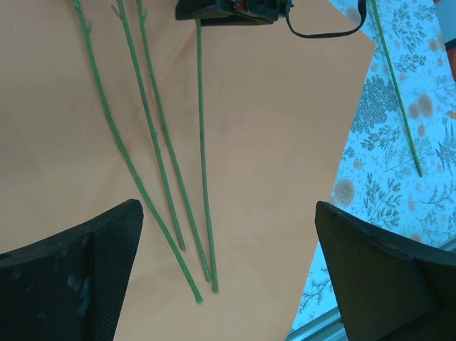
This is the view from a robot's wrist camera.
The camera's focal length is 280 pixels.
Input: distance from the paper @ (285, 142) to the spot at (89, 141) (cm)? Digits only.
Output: 24.2
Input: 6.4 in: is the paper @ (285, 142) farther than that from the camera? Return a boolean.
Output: True
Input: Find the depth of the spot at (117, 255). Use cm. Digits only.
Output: 11.8
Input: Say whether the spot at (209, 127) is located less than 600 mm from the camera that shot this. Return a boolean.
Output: True
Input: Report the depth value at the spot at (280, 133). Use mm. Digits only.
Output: 380
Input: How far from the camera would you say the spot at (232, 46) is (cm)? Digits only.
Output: 36.3
